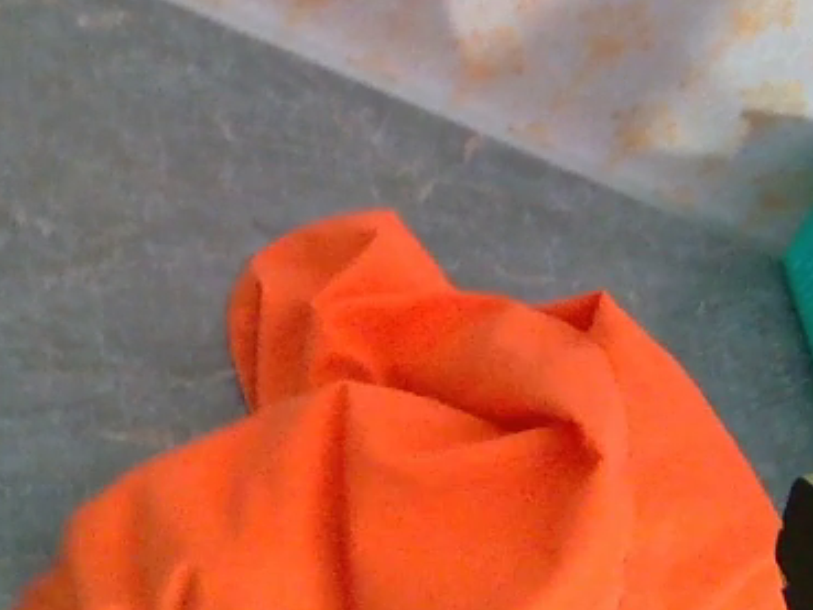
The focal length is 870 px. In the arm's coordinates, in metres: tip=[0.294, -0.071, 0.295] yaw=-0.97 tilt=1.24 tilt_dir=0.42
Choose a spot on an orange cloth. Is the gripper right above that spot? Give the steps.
Orange cloth: pixel (479, 512)
Where the gripper would land: below the picture
Gap right in the picture ≈ 0.115 m
Gap up in the picture ≈ 0.078 m
Picture right, in the arm's axes = (cos(yaw), sin(yaw)) = (cos(-0.97), sin(-0.97)) = (0.565, -0.825)
Picture up, in the arm's axes = (-sin(yaw), cos(yaw)) = (0.825, 0.565)
Move = gap right · picture right + gap up · picture up = 0.115 · (0.565, -0.825) + 0.078 · (0.825, 0.565) = (0.129, -0.051) m
New position = tip + move = (0.294, -0.071) + (0.129, -0.051) = (0.423, -0.122) m
Distance to move = √(0.129² + (-0.051)²) = 0.139 m
Lined up (within 0.02 m)? 0.139 ≥ 0.02, so no
